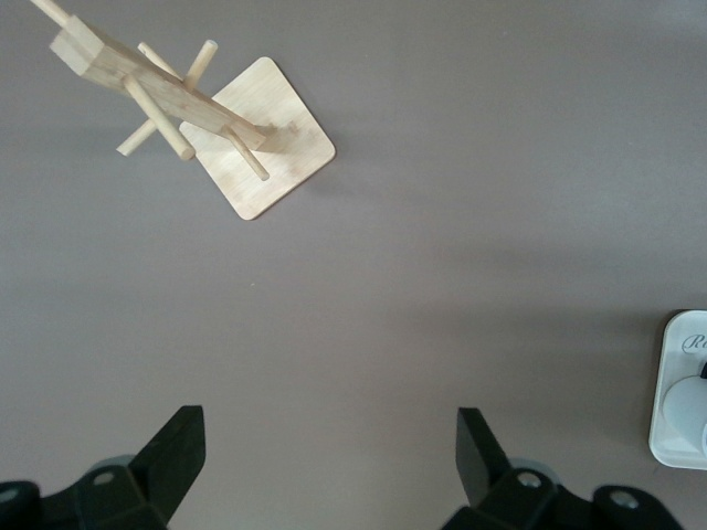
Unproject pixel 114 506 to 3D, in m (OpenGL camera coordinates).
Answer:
(-0.054, -0.052, -0.094)

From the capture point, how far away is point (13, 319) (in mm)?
650

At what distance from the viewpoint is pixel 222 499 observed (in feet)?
2.165

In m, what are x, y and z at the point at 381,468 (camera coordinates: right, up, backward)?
(0.036, -0.295, -0.631)

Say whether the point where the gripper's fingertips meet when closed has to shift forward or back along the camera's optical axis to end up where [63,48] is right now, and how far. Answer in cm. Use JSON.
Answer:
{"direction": "forward", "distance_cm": 8.5}

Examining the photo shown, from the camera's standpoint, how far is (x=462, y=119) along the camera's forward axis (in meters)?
0.558

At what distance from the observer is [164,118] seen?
0.264 m

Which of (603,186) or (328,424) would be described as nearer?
(603,186)

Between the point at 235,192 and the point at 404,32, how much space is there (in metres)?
0.306

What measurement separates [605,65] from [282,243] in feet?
1.565

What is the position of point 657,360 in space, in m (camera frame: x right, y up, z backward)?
(0.409, -0.124, -0.576)

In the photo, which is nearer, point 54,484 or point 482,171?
point 482,171

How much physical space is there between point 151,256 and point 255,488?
15.12 inches

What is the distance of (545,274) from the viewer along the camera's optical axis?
0.575 meters

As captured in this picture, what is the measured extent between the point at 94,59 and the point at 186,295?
1.370ft

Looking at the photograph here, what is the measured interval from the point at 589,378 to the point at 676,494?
0.209 m

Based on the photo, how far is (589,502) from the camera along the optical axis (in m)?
0.104

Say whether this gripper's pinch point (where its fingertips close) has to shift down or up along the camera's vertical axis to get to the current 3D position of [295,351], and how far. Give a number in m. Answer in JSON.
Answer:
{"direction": "down", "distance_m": 0.056}

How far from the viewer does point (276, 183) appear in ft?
1.910

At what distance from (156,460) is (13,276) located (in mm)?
702

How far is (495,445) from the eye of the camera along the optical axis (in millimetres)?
125

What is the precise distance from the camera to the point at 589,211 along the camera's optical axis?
0.559 metres

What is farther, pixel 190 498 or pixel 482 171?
pixel 190 498

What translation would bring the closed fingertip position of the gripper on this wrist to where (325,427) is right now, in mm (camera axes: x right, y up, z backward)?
(-36, -171, -466)

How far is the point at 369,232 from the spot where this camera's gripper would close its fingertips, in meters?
0.439
